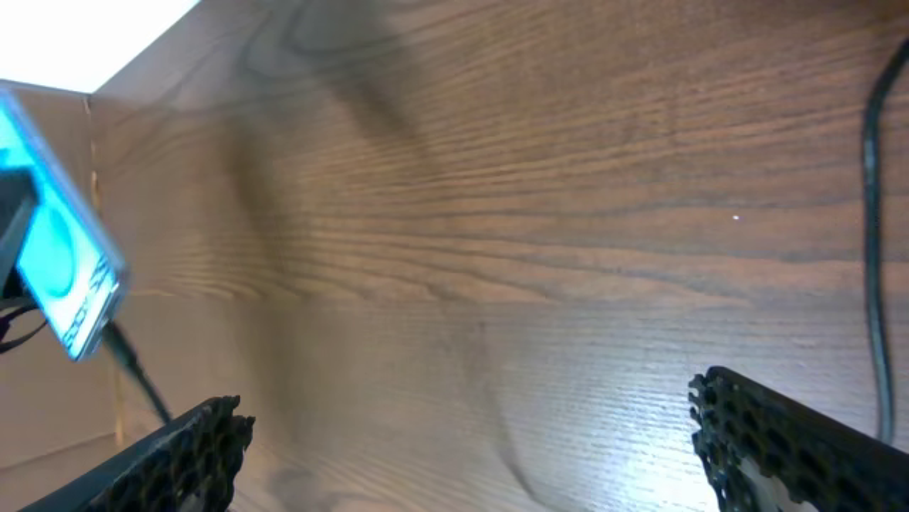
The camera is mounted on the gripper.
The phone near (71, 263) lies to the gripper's left.
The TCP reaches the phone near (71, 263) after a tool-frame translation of 7.3 inches to the left, 1.0 inches down and 5.0 inches forward.
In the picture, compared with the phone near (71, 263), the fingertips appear lower.
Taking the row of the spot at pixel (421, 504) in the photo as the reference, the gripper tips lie above it.
